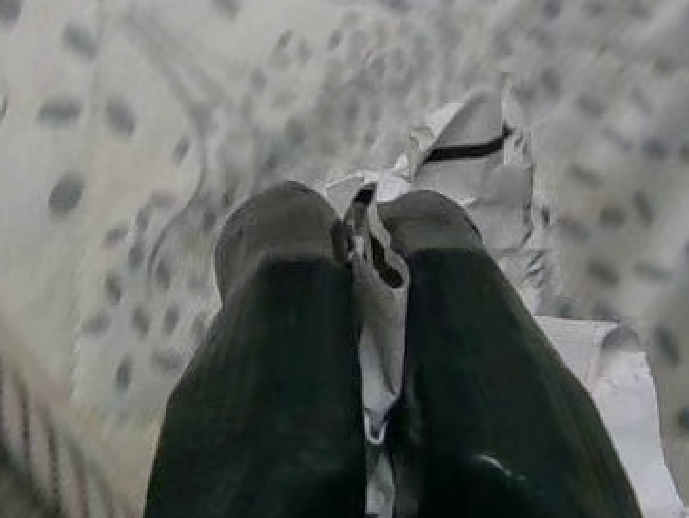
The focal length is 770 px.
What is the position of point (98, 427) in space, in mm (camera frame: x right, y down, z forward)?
(-39, 27, 124)

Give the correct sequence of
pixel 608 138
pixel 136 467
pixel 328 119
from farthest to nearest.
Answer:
1. pixel 608 138
2. pixel 328 119
3. pixel 136 467

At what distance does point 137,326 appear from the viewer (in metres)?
0.133

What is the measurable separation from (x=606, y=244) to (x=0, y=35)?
137 millimetres

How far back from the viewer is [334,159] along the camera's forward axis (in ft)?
0.530

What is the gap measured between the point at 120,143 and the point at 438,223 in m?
0.083

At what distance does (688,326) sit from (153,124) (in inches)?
4.88

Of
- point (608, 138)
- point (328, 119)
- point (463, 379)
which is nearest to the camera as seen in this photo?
point (463, 379)

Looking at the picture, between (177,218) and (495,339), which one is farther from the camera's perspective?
(177,218)

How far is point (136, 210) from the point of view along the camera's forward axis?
0.463 feet

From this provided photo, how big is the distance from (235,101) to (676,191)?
11.2 centimetres

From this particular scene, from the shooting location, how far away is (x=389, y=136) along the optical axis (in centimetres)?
16.9

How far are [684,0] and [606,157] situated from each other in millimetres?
76

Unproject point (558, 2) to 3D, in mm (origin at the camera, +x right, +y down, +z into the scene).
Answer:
(58, -70, 211)

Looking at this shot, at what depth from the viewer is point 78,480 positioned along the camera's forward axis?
0.393 ft

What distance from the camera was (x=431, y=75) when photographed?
182 millimetres

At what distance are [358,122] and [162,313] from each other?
0.062m

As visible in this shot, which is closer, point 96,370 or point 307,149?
point 96,370

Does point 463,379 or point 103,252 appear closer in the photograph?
point 463,379

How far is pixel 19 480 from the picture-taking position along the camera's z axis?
120 millimetres

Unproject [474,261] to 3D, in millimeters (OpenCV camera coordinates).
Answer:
(12, 0, 74)

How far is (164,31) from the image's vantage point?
0.159 metres

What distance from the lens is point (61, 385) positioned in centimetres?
12.5
